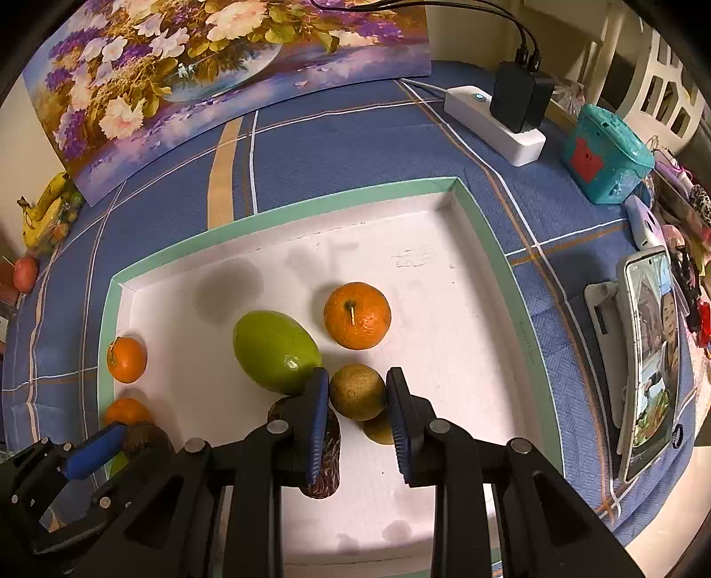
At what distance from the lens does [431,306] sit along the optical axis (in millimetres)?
159

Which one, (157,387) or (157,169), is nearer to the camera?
(157,387)

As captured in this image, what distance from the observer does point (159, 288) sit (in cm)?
18.7

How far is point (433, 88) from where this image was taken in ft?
0.830

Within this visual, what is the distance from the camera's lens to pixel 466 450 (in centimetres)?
6.5

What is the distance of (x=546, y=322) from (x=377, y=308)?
118 mm

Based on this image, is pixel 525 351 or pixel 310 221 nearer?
pixel 525 351

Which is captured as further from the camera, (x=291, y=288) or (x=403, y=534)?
(x=291, y=288)

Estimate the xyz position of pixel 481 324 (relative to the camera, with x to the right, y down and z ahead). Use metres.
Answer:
(0.077, 0.011, 0.152)

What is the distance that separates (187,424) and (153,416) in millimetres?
36

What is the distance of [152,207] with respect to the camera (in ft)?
0.746

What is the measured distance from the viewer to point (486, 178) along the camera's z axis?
0.188 metres

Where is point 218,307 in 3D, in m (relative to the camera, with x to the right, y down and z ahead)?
(-0.095, 0.001, 0.174)

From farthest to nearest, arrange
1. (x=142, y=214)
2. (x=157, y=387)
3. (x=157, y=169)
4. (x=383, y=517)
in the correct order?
(x=157, y=169) > (x=142, y=214) > (x=157, y=387) > (x=383, y=517)

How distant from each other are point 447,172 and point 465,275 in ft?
0.319

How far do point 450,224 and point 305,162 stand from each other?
0.441ft

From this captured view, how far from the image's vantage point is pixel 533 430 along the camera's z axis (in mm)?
119

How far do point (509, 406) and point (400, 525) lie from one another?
0.093 m

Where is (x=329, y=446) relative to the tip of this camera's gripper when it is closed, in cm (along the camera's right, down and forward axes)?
(-1.2, 2.9, -1.5)

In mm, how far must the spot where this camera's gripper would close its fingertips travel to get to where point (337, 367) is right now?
25

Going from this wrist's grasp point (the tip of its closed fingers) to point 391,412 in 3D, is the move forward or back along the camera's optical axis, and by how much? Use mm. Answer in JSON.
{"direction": "back", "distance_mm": 27}

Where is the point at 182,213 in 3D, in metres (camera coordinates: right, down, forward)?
(-0.164, -0.088, 0.212)

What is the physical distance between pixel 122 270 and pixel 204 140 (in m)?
0.211

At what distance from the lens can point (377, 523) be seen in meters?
0.116

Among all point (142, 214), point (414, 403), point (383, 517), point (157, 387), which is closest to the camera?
point (414, 403)

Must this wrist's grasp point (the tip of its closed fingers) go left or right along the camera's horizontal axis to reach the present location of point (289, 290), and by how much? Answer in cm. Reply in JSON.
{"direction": "left", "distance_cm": 4.3}

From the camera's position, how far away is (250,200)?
203 mm
